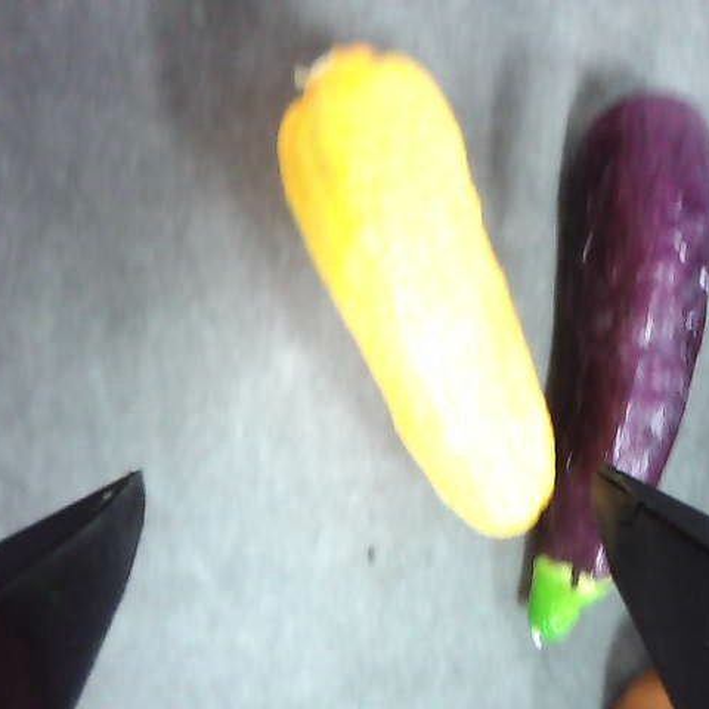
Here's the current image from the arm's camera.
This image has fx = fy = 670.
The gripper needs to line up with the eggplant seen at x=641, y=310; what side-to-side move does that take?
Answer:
It's 7.7 centimeters right.
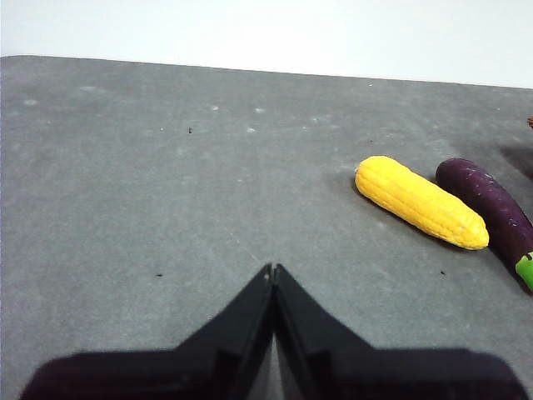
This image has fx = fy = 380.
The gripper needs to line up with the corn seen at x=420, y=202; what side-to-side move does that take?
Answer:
It's 12.9 centimeters right.
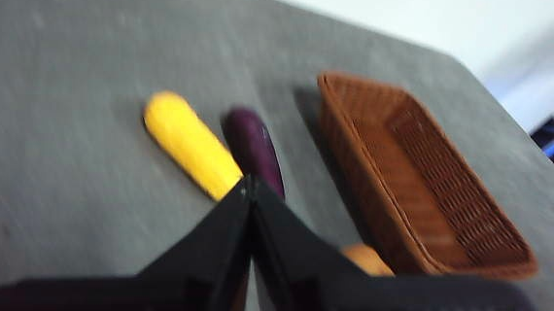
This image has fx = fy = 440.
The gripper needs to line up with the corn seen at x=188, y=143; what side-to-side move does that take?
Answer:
It's 5.7 centimeters left.
